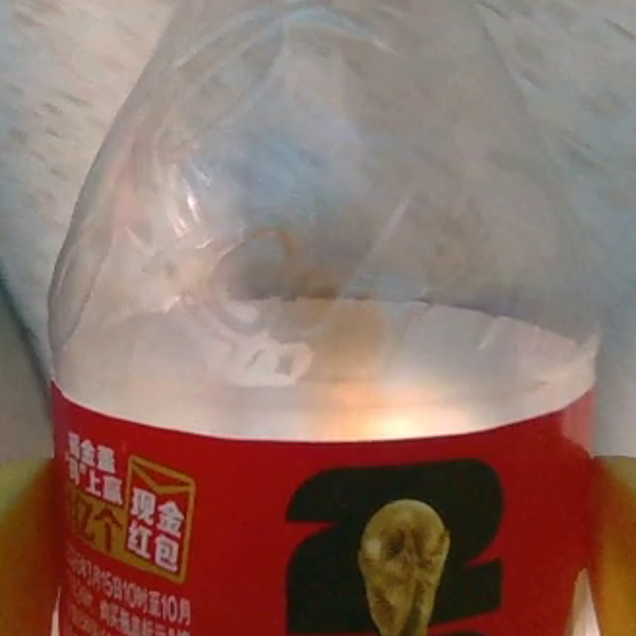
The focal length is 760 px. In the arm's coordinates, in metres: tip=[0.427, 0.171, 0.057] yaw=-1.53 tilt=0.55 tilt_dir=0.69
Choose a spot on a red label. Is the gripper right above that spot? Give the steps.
Red label: pixel (225, 557)
Going straight down, the gripper lands at: (324, 499)
Gap right in the picture: about 0.000 m
Gap up in the picture: about 0.004 m
Picture right, in the arm's axes = (cos(yaw), sin(yaw)) = (cos(-1.53), sin(-1.53)) = (0.041, -0.999)
Picture up, in the arm's axes = (-sin(yaw), cos(yaw)) = (0.999, 0.041)
Move = gap right * picture right + gap up * picture up = 0.000 * (0.041, -0.999) + 0.004 * (0.999, 0.041) = (0.004, 0.000) m
Goal = tip + move = (0.427, 0.171) + (0.004, 0.000) = (0.431, 0.171) m
Length of the move = sqrt(0.004^2 + 0.000^2) = 0.004 m
Lined up (within 0.02 m)? 0.004 < 0.02, so yes
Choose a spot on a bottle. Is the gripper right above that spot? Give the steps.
Bottle: pixel (324, 324)
Going straight down, the gripper lands at: (324, 499)
Gap right in the picture: about 0.006 m
Gap up in the picture: about 0.024 m
Picture right, in the arm's axes = (cos(yaw), sin(yaw)) = (cos(-1.53), sin(-1.53)) = (0.041, -0.999)
Picture up, in the arm's axes = (-sin(yaw), cos(yaw)) = (0.999, 0.041)
Move = gap right * picture right + gap up * picture up = 0.006 * (0.041, -0.999) + 0.024 * (0.999, 0.041) = (0.024, -0.005) m
Goal = tip + move = (0.427, 0.171) + (0.024, -0.005) = (0.451, 0.166) m
Length of the move = sqrt(0.024^2 + (-0.005)^2) = 0.025 m
Lined up (within 0.02 m)? 0.025 >= 0.02, so no
